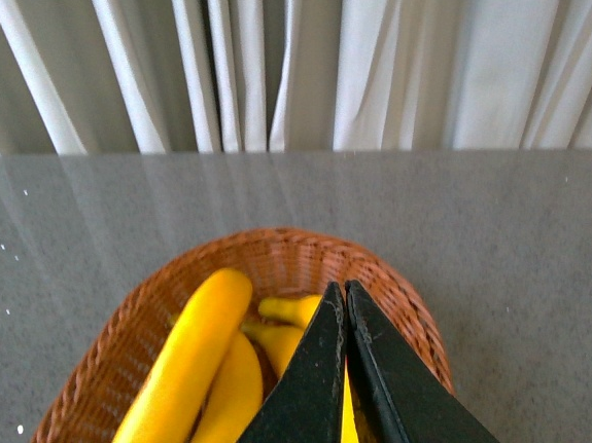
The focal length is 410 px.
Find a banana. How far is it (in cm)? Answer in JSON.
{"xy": [163, 411], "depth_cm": 20.6}
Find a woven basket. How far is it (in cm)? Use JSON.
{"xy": [286, 262], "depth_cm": 37.3}
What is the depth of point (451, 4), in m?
0.520
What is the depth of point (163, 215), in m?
0.517
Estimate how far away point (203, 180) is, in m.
0.582
